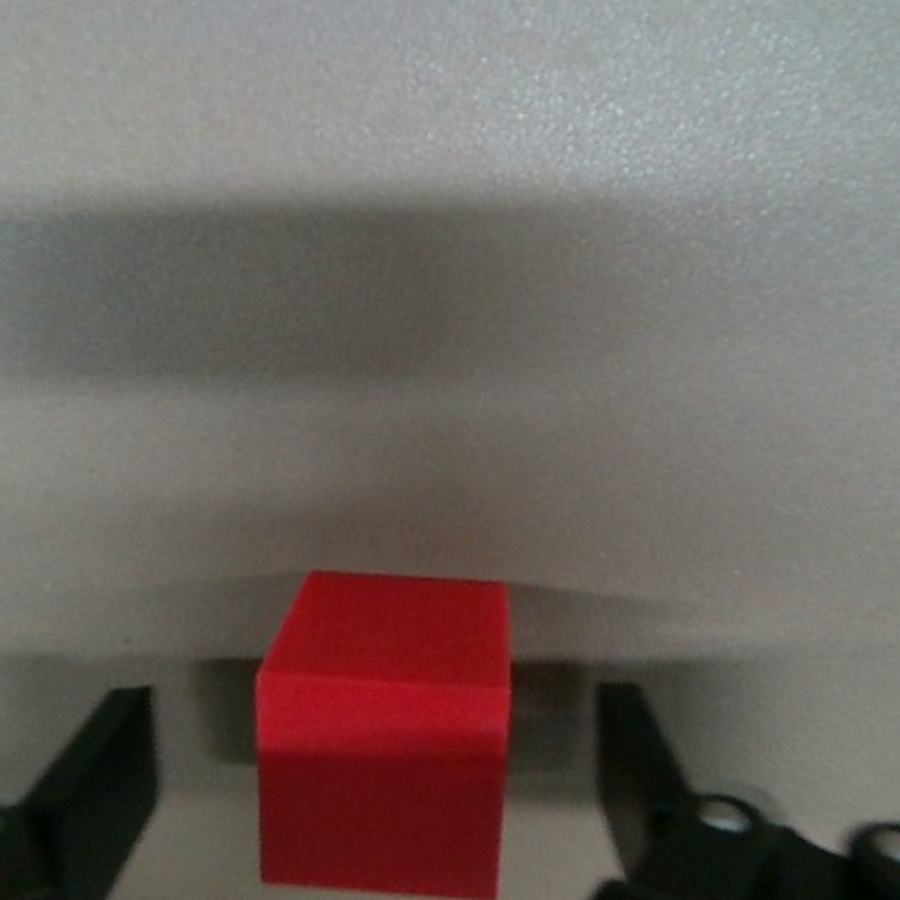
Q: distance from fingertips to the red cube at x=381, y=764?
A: 4.6 centimeters in a straight line.
